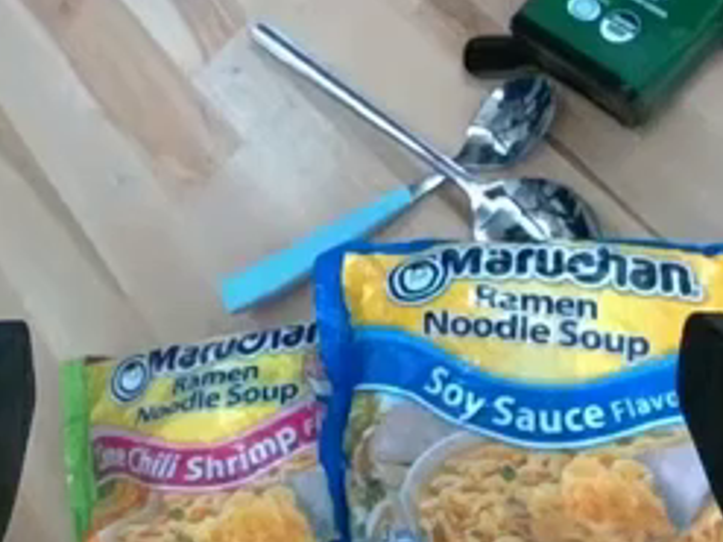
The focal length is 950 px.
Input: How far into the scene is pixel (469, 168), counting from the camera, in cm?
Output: About 37.5 cm
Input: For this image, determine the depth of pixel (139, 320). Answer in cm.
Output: About 42.2 cm
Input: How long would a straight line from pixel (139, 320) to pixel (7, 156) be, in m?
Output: About 0.131 m
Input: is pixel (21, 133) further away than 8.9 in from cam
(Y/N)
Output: Y
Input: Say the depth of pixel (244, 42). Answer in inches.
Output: About 17.2 in
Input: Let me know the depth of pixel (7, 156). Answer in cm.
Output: About 48.1 cm
